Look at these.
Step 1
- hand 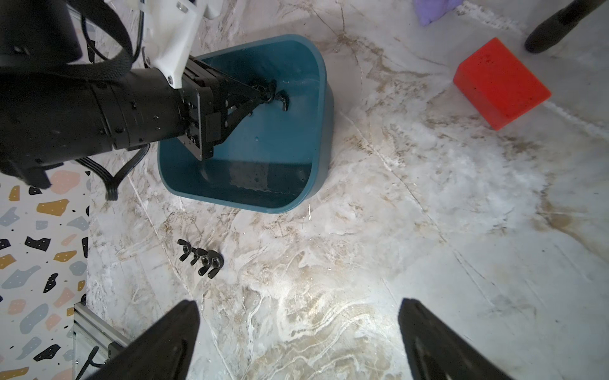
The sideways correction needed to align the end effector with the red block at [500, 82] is 0.149 metres right.
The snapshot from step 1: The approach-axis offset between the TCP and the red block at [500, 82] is 0.115 metres.
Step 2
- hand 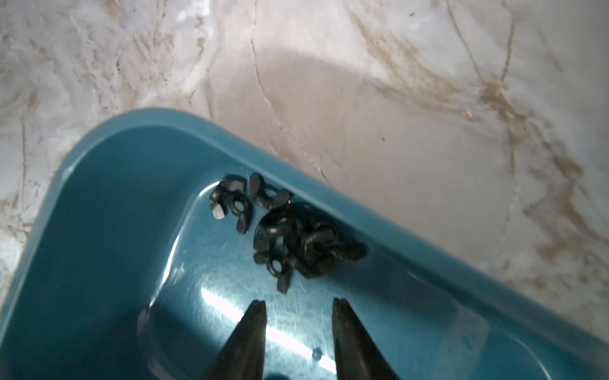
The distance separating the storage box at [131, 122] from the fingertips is 0.098 metres.
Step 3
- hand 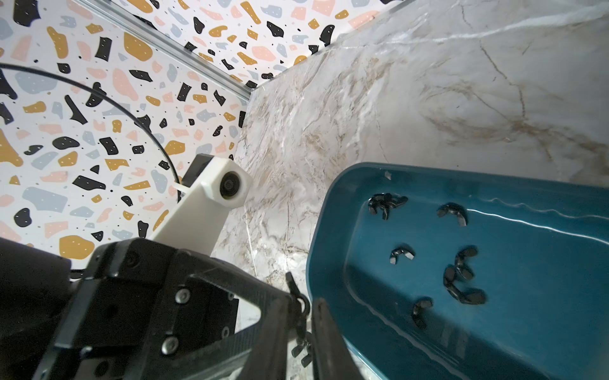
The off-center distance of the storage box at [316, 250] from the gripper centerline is 0.019 metres right.
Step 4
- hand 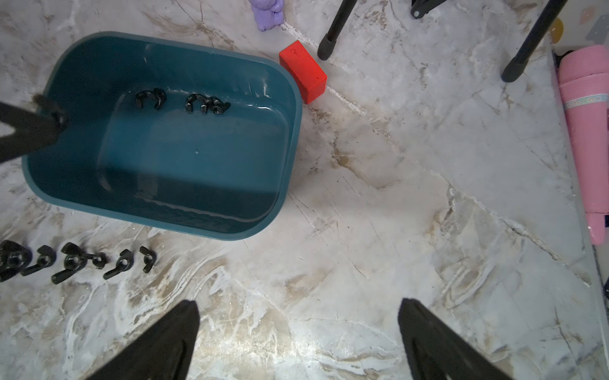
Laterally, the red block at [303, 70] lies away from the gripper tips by 0.002 metres right.
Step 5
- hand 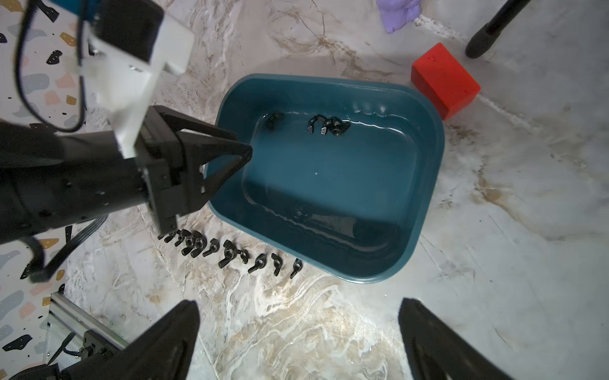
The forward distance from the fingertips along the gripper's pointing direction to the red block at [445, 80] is 0.157 metres.
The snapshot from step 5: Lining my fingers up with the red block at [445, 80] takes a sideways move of 0.133 metres right.
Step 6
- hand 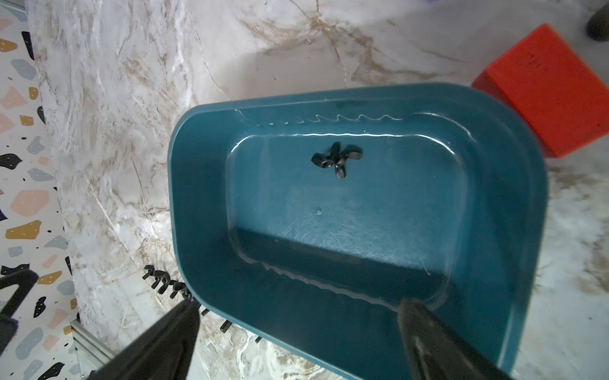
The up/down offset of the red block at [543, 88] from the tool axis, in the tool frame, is 0.082 metres up.
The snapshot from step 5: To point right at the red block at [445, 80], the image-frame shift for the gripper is up.
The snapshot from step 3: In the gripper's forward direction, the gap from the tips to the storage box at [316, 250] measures 0.138 metres.
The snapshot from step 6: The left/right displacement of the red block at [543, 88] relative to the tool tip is 0.121 metres right.
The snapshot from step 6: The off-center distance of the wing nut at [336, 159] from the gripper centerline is 0.030 metres right.
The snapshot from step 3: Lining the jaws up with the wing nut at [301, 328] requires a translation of 0.000 metres right and 0.007 metres down.
